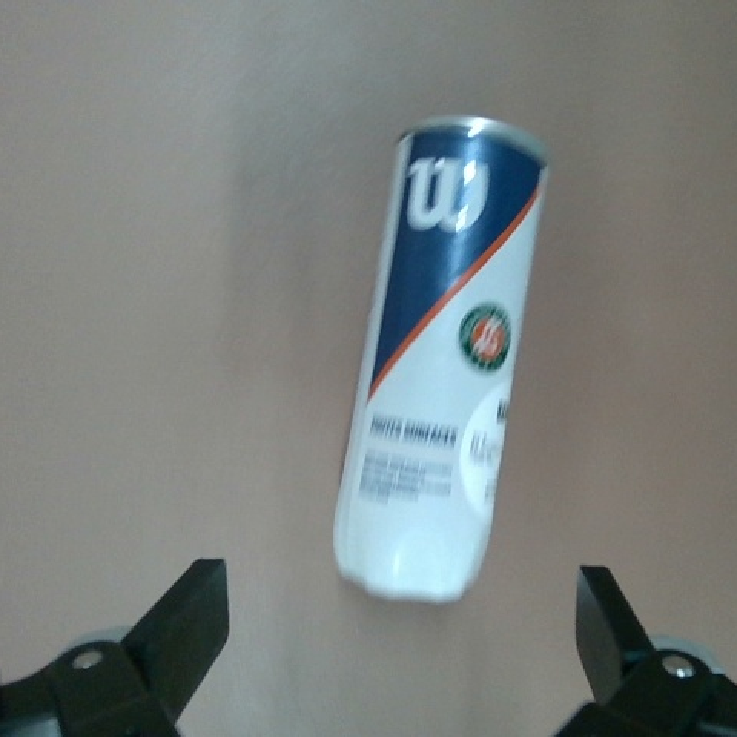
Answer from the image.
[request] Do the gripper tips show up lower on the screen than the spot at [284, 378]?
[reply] Yes.
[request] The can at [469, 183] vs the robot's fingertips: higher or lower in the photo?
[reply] The can at [469, 183] is higher in the photo.
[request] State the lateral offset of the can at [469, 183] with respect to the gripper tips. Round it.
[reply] 0.02m right, approximately.
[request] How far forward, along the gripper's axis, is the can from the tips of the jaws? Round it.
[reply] That'd be 0.11m.
